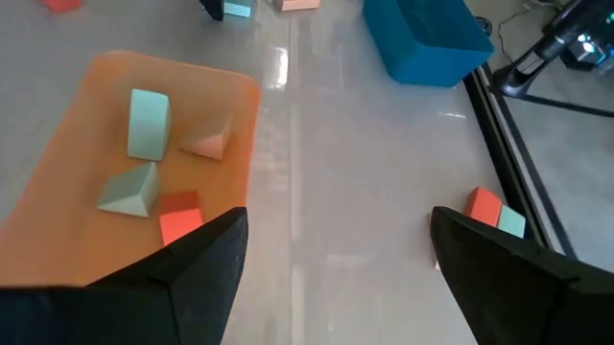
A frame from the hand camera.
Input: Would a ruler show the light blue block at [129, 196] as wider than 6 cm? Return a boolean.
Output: false
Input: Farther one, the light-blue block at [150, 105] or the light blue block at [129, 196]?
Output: the light-blue block
